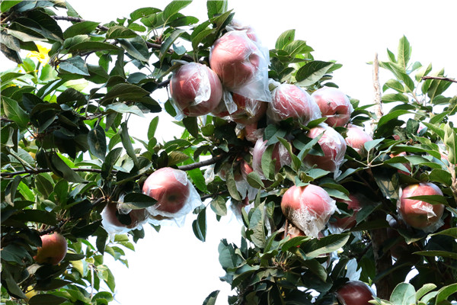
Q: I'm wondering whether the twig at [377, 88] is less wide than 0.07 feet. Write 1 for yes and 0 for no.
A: 1
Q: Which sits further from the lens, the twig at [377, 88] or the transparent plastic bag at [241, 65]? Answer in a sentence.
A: Checking the transparent plastic bag at [241, 65] against the twig at [377, 88], the farther from the camera turns out to be the twig.
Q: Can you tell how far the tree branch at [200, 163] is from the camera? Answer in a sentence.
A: Seen from the camera, the tree branch at [200, 163] lies at a depth of 4.4 feet.
